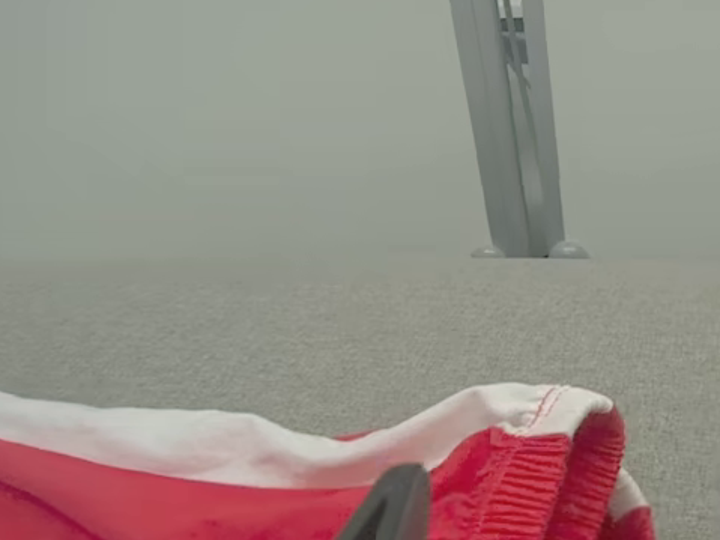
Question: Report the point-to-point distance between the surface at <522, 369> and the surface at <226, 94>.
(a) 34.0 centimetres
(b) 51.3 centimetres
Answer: (b) 51.3 centimetres

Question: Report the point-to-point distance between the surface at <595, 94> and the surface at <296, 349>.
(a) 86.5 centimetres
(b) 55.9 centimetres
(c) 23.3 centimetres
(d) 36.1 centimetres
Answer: (d) 36.1 centimetres

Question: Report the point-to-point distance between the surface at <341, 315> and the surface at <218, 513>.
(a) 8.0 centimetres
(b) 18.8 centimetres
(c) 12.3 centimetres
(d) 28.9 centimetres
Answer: (b) 18.8 centimetres

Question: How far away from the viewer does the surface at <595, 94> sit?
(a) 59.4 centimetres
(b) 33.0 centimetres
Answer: (a) 59.4 centimetres

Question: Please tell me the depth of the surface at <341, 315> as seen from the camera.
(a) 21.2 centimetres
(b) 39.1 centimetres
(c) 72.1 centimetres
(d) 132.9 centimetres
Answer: (b) 39.1 centimetres

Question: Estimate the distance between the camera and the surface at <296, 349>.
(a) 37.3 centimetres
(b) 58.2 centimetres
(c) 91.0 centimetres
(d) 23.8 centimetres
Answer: (a) 37.3 centimetres

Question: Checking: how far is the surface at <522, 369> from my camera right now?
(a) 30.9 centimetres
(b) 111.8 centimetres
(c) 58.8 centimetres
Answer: (a) 30.9 centimetres

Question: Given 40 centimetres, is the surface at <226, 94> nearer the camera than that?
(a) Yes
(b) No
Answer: (b) No

